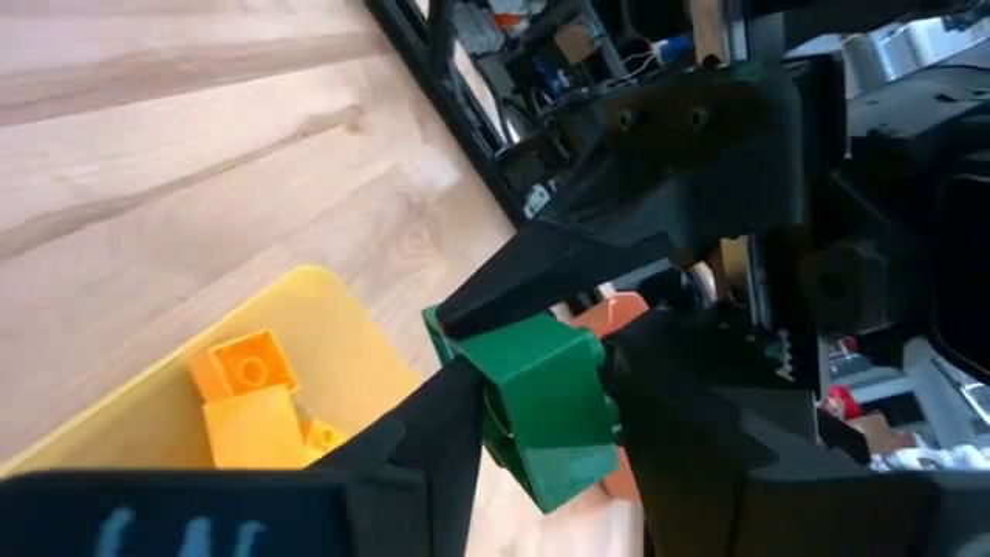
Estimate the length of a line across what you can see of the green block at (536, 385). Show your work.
Physical size ≈ 2.4 cm
Edge pixels: (486, 411), (602, 351)
Apparent size = sqrt((602 - 486)^2 + (411 - 351)^2) = 131 px
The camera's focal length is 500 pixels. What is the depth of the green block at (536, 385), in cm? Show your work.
Distance = focal length * physical size / apparent size = 500 * 2.4 / 131 = 9.2 cm
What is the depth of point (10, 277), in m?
0.175
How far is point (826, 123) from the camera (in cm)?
10.2
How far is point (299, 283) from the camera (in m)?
0.207
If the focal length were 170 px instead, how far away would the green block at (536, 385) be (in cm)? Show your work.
Distance = focal length * physical size / apparent size = 170 * 2.4 / 131 = 3.1 cm
